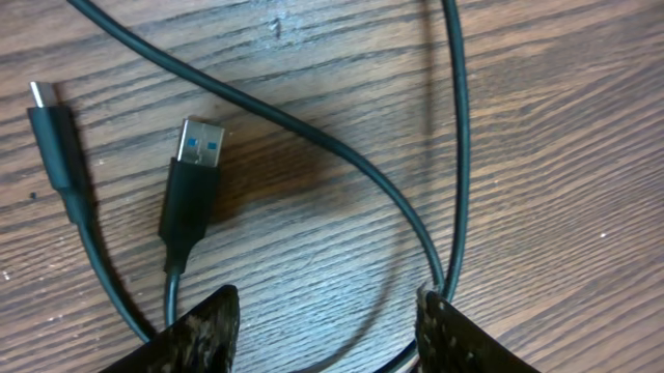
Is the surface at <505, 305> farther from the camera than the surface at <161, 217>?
Yes.
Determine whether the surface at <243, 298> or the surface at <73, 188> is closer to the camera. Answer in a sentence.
Weighing the surface at <243, 298> against the surface at <73, 188> for camera distance, the nearer is the surface at <73, 188>.
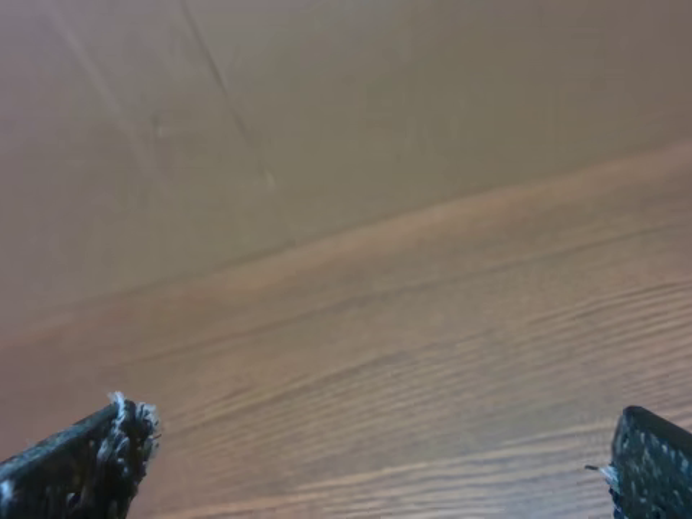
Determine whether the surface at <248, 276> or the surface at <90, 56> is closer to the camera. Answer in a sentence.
Weighing the surface at <248, 276> against the surface at <90, 56> for camera distance, the nearer is the surface at <90, 56>.
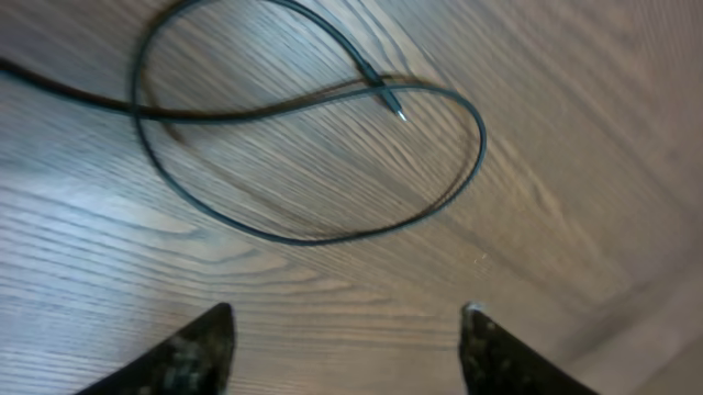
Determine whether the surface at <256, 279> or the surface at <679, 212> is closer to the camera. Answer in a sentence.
Weighing the surface at <256, 279> against the surface at <679, 212> for camera distance, the nearer is the surface at <256, 279>.
